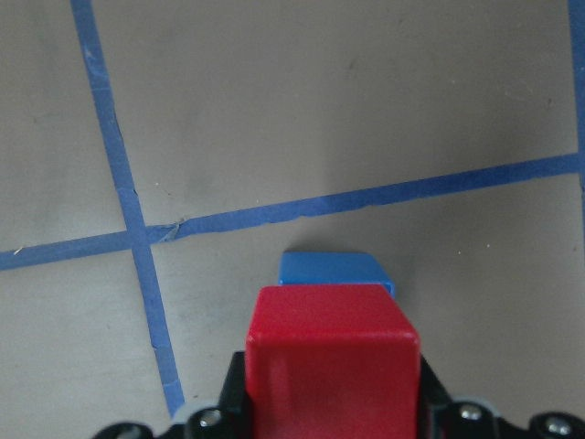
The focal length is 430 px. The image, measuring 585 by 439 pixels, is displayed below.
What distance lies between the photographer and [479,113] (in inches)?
8.41

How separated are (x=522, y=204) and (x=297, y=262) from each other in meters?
0.12

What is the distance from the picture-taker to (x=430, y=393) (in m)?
0.12

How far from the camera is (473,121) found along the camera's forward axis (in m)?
0.21

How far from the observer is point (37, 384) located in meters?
0.24

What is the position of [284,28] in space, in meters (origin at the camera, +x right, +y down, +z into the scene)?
(-0.005, -0.093, 0.207)

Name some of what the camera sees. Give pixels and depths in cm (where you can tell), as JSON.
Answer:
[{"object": "red block", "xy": [330, 361], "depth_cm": 11.8}, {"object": "blue block", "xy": [335, 269]}]

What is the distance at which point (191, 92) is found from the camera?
21.2cm

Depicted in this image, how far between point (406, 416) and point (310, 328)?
3.7 cm

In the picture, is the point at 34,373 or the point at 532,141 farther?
the point at 34,373

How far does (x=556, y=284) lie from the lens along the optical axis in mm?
228

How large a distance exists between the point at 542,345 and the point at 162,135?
0.765ft

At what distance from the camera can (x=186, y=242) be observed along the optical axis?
8.84 inches

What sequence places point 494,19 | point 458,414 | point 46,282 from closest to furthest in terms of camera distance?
1. point 458,414
2. point 494,19
3. point 46,282

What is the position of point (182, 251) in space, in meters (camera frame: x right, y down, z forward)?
(-0.059, 0.017, 0.225)

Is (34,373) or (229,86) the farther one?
(34,373)

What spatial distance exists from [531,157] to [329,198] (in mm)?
105

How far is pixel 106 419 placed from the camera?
0.24 metres
